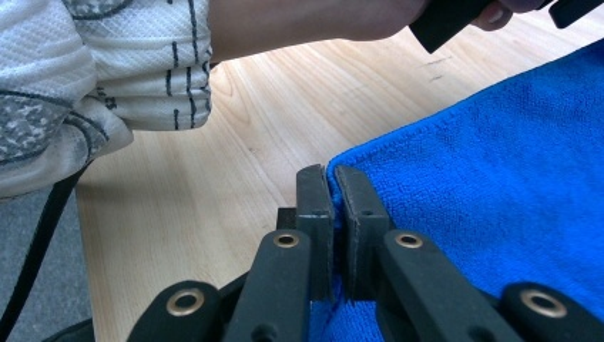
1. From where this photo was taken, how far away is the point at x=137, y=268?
17.7 centimeters
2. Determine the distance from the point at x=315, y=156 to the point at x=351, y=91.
8.2 centimeters
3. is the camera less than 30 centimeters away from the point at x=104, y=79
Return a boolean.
True
